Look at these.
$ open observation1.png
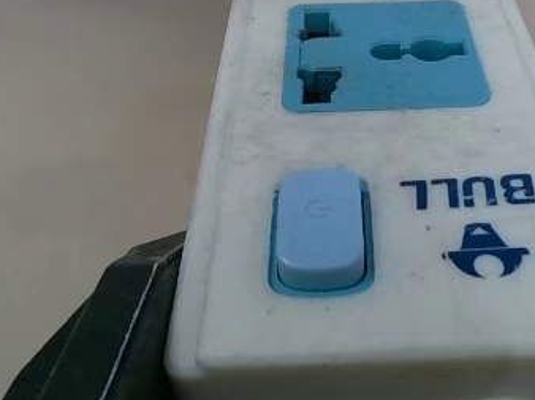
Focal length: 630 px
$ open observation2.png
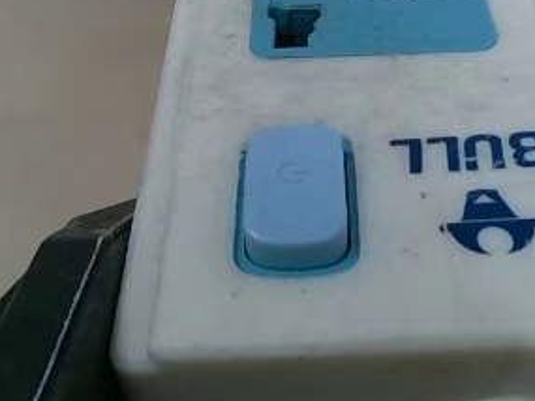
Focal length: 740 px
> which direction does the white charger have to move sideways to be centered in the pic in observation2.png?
left
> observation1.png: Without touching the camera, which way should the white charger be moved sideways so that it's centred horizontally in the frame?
left
